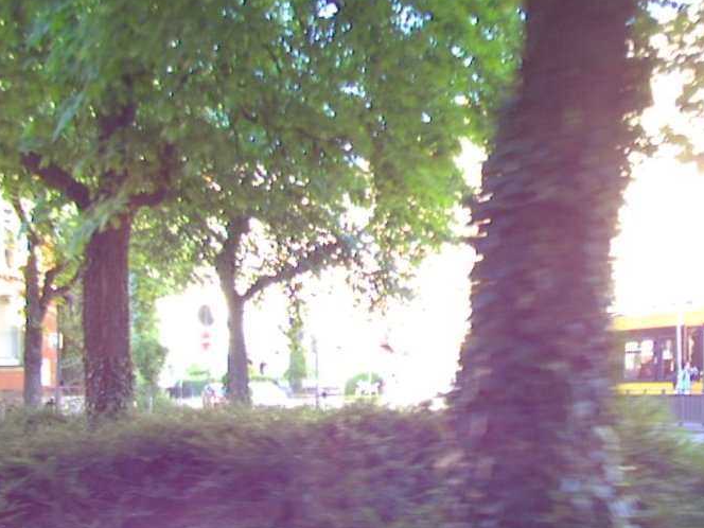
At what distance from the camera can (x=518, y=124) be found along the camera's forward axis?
455cm

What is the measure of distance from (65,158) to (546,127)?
7136 millimetres

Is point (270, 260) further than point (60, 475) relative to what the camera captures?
Yes

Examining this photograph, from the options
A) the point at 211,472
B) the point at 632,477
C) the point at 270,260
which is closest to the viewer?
the point at 632,477

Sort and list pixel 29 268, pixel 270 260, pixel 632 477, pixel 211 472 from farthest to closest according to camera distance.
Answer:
pixel 29 268
pixel 270 260
pixel 211 472
pixel 632 477

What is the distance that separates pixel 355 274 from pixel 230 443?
17522mm

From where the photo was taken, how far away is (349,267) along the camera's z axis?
77.9 ft

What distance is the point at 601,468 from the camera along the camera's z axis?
4.26 meters

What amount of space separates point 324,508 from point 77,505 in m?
1.74

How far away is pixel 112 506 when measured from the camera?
686cm

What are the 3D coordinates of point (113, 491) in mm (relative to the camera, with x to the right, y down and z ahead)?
(-1659, 1546, 7360)

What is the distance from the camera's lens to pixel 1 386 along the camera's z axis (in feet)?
121

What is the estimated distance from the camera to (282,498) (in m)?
5.99

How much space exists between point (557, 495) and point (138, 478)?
3.97m

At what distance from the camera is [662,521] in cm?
467

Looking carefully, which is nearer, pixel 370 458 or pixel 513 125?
pixel 513 125

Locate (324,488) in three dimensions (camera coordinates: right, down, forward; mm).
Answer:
(-165, 1342, 6428)

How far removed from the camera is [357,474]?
691cm

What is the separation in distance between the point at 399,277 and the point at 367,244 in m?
1.21

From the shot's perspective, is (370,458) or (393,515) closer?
(393,515)

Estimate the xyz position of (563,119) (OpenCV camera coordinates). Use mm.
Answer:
(876, -572, 4400)

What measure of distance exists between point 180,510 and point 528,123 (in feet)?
14.1

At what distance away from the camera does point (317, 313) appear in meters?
24.2
